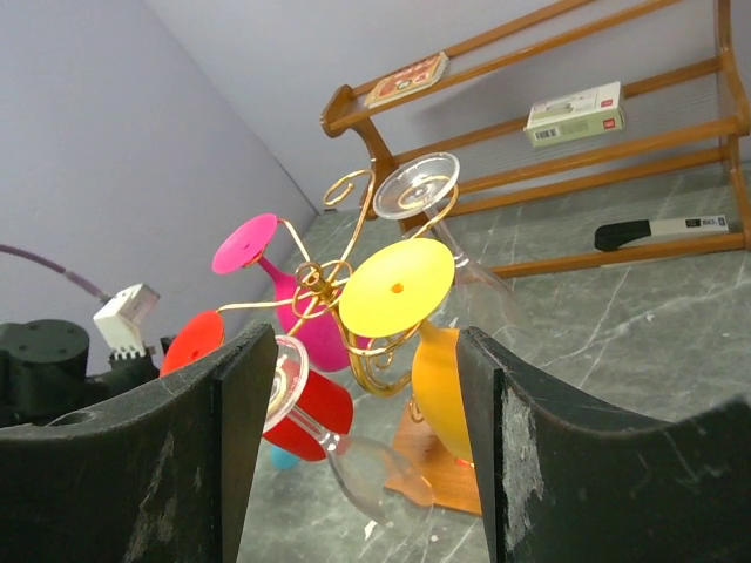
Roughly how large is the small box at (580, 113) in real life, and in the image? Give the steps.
Physical size ≈ 11.2 cm
Edge pixels: (526, 125), (620, 105)
Size in pixels = √((620 - 526)² + (125 - 105)²) = 96 px
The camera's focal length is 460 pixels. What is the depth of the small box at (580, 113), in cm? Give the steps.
Distance = focal length · physical size / size in pixels = 460 · 11.2 / 96 = 53.7 cm
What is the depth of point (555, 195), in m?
0.77
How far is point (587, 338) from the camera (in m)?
0.57
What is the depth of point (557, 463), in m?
0.07
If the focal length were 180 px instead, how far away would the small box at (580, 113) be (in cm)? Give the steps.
Distance = focal length · physical size / size in pixels = 180 · 11.2 / 96 = 21.0 cm
